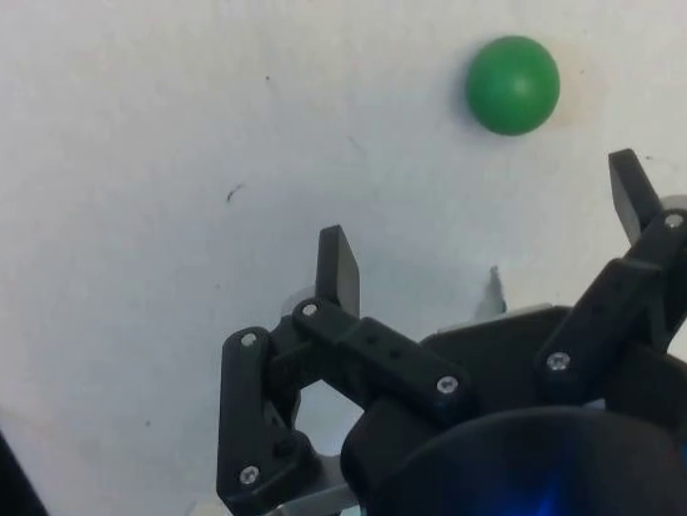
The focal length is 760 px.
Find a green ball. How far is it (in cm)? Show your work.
Position in the image: (514, 75)
Opposite edges: (466, 85), (558, 85)
Span in the image = 558 - 466 = 92 px
True span ~ 4.2 cm
Depth = focal length * true span / span in the image = 760 * 4.2 / 92 = 34.7 cm
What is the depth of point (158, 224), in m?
0.451
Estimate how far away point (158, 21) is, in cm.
37.7
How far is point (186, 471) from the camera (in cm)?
58.8
